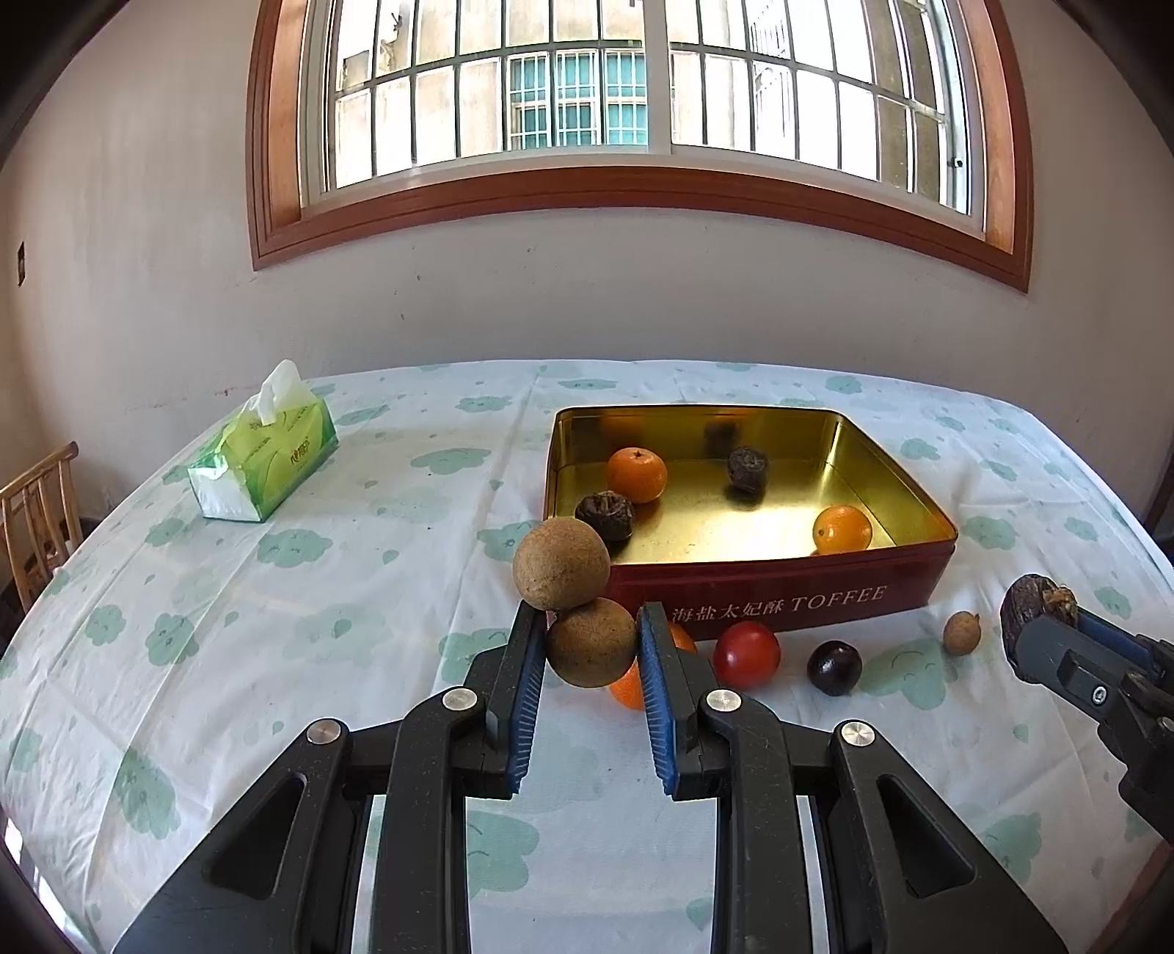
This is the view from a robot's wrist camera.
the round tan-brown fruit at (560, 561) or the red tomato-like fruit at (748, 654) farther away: red tomato-like fruit
